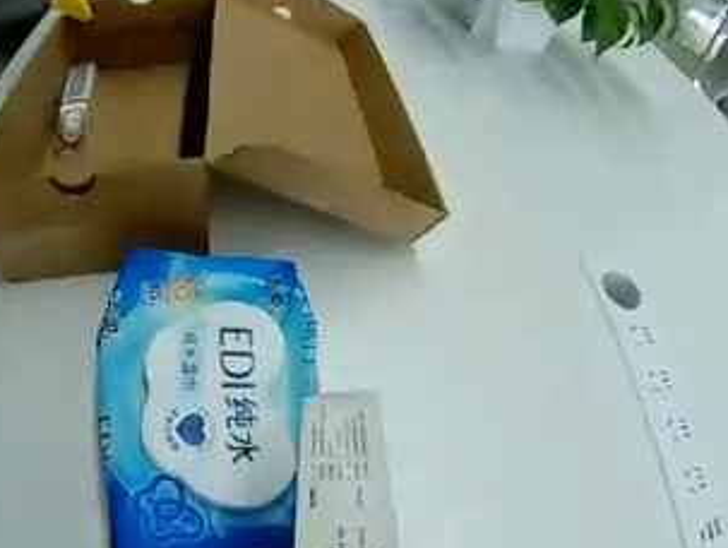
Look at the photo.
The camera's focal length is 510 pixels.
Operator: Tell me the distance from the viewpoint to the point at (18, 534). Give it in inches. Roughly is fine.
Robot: The point at (18, 534) is at a depth of 8 inches.
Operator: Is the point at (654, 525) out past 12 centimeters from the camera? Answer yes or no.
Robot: Yes.
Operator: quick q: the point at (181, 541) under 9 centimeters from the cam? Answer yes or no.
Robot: No.
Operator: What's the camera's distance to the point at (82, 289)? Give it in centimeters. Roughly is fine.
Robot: The point at (82, 289) has a depth from the camera of 30 centimeters.
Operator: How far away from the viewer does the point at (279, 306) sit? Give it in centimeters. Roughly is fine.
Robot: Looking through the camera, the point at (279, 306) is about 27 centimeters away.
